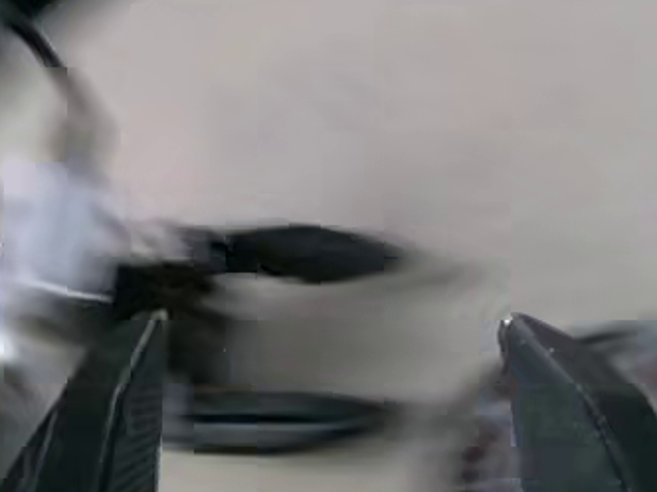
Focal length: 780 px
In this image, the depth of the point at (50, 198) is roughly 9.1 inches.
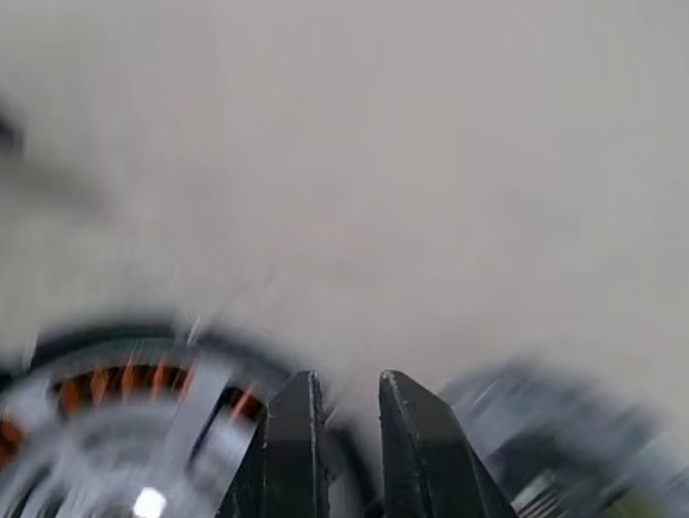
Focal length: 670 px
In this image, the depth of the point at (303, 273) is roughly 6.9 inches.
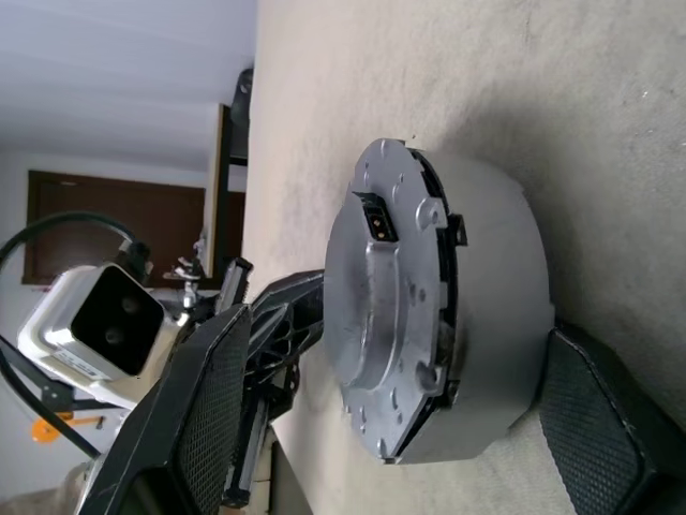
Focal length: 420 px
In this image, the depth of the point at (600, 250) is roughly 3.5 inches.
